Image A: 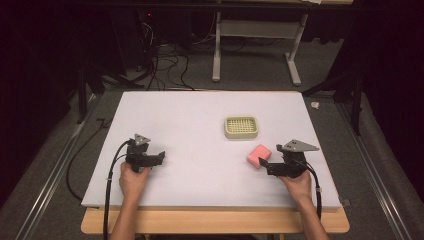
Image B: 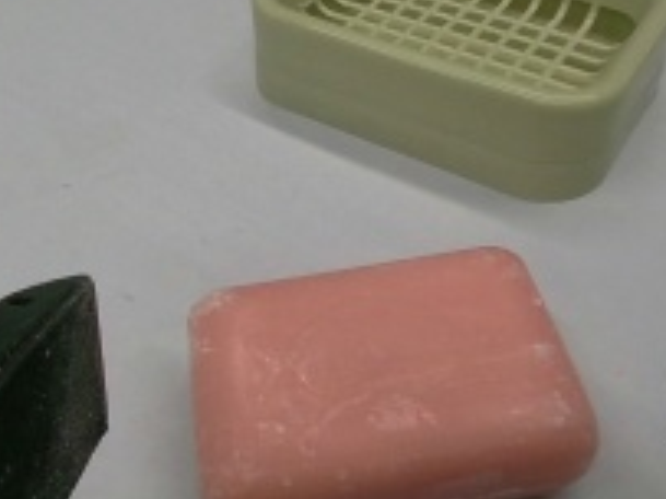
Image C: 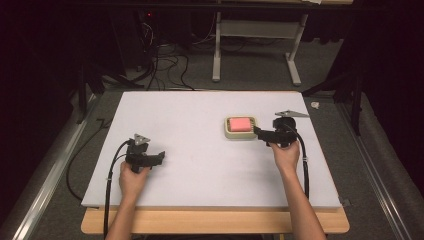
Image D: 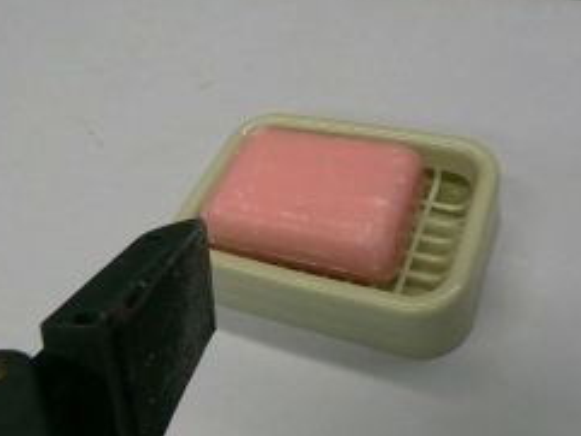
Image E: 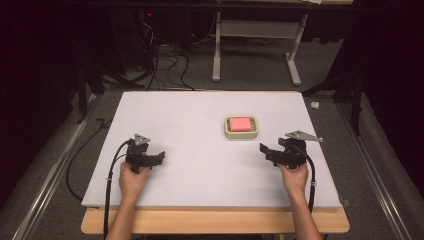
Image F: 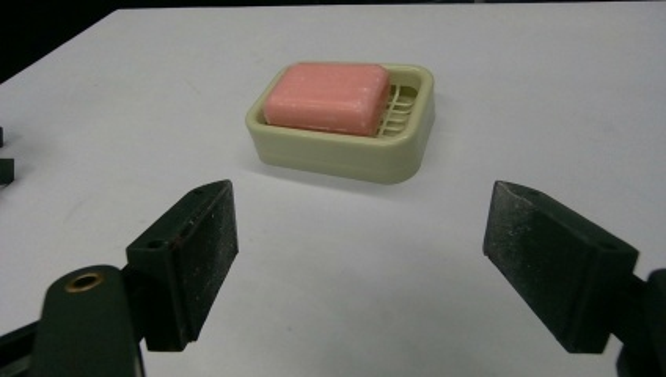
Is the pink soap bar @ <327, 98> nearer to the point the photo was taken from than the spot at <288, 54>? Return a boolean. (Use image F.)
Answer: True
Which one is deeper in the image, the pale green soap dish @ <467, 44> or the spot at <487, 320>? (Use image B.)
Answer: The pale green soap dish @ <467, 44>
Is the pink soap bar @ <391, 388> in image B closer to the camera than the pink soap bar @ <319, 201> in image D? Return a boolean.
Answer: True
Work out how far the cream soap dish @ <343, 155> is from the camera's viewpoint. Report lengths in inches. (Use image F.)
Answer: 8.5 in
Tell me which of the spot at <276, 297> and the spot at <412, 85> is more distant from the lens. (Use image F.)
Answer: The spot at <412, 85>
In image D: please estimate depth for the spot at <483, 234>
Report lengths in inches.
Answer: 7.1 in
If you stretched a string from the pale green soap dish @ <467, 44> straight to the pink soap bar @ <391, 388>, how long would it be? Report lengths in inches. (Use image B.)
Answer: 5.6 in
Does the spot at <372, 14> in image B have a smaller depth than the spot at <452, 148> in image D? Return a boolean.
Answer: False
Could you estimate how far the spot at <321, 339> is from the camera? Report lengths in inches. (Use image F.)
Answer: 6.6 in
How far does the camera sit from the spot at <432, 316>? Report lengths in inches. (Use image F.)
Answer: 6.5 in
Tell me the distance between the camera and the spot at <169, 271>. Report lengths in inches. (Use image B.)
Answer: 7.8 in
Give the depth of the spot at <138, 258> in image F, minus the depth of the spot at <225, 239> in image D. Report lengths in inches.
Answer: -5.5 in
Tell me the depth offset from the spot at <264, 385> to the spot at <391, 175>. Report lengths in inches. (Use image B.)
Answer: 3.2 in
